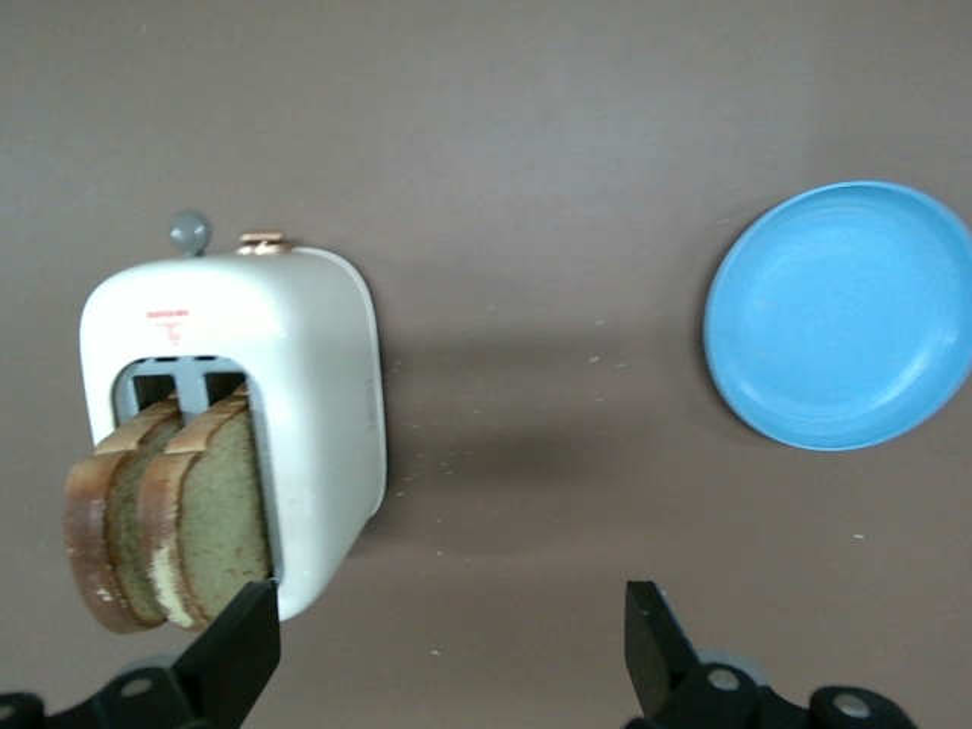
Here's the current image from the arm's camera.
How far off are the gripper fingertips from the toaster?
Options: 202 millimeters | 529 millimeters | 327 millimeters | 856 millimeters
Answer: 202 millimeters
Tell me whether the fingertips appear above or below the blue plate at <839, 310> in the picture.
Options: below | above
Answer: below
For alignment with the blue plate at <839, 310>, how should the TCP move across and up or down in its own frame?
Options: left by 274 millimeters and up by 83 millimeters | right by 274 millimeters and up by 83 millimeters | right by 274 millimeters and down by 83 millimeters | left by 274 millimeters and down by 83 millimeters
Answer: right by 274 millimeters and up by 83 millimeters
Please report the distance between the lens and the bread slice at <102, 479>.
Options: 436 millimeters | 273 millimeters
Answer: 273 millimeters
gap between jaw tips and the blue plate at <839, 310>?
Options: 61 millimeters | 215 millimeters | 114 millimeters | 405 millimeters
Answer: 405 millimeters
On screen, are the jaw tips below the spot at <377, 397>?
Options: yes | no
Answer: yes
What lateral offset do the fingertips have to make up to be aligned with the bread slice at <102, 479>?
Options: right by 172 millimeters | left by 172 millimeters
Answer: left by 172 millimeters
